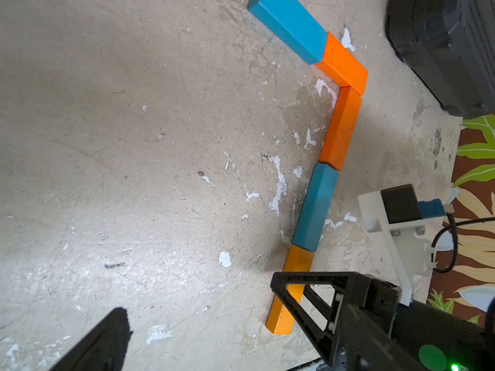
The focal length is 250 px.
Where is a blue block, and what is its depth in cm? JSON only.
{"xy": [274, 5], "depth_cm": 21.0}
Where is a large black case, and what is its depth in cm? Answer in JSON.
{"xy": [449, 26], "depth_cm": 30.5}
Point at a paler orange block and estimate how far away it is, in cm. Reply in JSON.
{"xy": [299, 259], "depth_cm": 27.3}
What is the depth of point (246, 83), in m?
0.22
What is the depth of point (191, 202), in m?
0.20
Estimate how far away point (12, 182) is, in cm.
13.5
